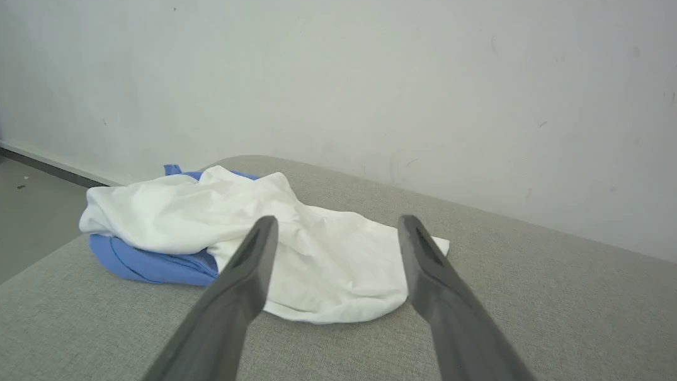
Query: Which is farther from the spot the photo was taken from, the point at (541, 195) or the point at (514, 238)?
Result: The point at (541, 195) sits farther back.
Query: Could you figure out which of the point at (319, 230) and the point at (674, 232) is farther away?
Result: It's the point at (674, 232).
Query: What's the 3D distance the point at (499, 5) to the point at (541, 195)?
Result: I'd say 34.1 centimetres.
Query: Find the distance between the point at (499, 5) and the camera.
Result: The camera is 45.4 centimetres from the point at (499, 5).
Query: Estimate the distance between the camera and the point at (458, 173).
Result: 60.4 centimetres from the camera.
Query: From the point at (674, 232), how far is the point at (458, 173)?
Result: It comes to 38.8 centimetres.
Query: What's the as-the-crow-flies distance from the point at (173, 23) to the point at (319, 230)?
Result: Just about 63.1 centimetres.
